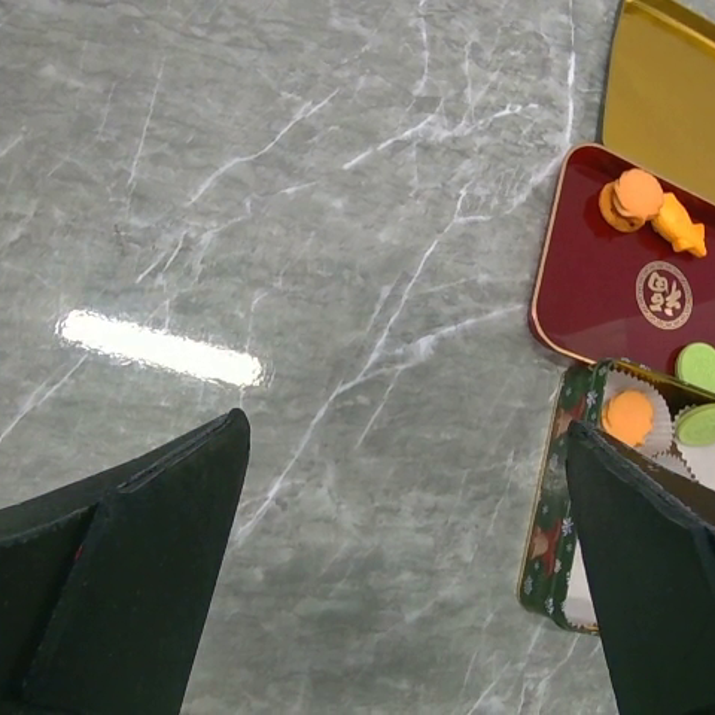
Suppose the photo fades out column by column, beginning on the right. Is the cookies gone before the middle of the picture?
yes
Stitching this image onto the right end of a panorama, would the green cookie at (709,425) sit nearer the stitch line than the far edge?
no
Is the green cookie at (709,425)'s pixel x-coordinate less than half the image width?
no
